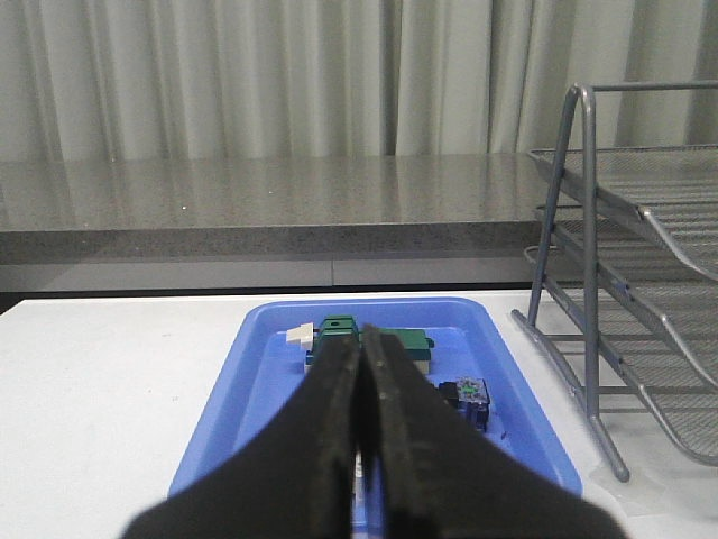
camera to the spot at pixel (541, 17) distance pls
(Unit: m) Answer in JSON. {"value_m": 1.134}
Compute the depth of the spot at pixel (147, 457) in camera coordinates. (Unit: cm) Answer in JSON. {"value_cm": 43.0}
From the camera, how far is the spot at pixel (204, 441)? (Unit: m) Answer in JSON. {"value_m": 0.404}
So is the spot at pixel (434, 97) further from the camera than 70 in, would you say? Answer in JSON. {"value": false}
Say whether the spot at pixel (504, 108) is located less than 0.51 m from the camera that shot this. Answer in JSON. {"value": false}
